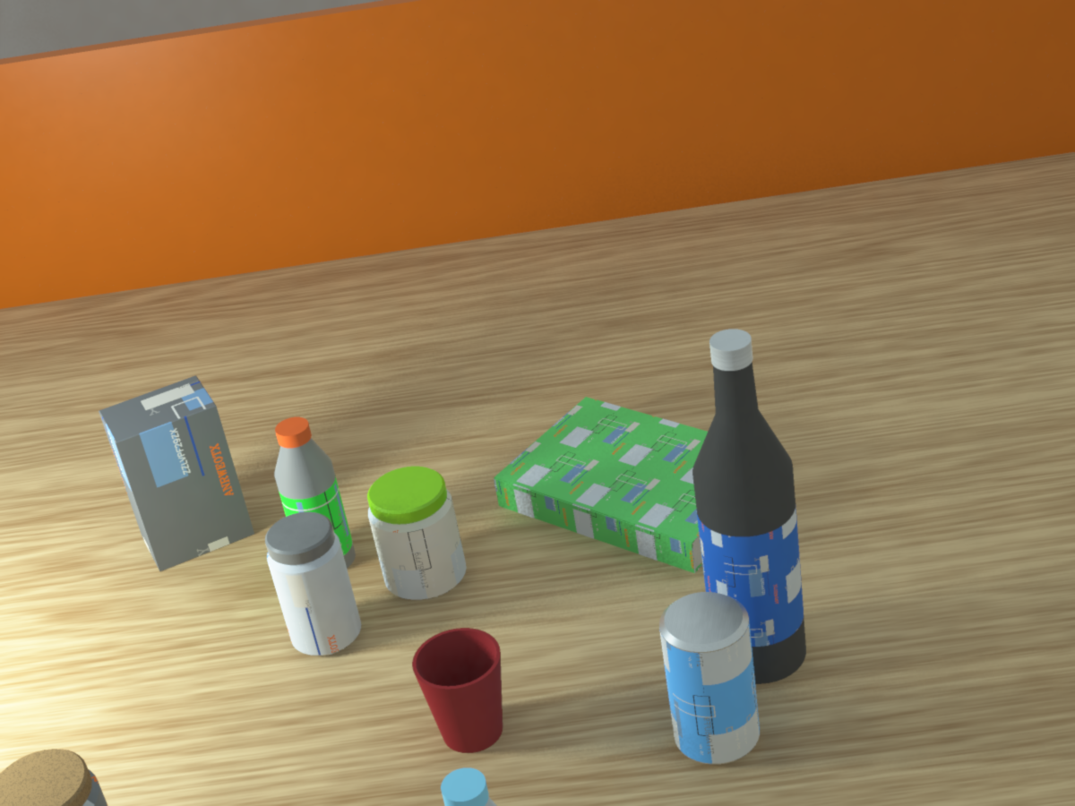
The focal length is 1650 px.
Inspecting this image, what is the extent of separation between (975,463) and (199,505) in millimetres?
723

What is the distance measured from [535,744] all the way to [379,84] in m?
0.918

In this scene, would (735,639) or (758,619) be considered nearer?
(735,639)

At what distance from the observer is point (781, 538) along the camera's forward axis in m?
1.252

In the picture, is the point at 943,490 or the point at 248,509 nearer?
the point at 943,490

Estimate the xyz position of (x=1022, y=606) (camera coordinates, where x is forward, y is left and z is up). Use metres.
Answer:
(1.354, -0.398, -0.167)

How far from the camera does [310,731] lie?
1352 mm

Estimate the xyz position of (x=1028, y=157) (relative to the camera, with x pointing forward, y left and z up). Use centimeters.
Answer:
(201.3, -59.9, 30.0)

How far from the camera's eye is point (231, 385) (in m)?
1.834

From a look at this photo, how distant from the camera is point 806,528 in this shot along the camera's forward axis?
1.478m

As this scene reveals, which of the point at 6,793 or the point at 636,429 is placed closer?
the point at 6,793

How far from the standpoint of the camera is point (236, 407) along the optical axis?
1.793 metres

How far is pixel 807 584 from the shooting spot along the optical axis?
55.72 inches

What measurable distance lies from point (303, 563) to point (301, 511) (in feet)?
0.387

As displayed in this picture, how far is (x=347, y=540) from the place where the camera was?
151.9 centimetres

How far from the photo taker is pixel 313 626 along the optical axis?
1.402 metres

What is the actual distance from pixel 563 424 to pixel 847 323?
35.2 centimetres
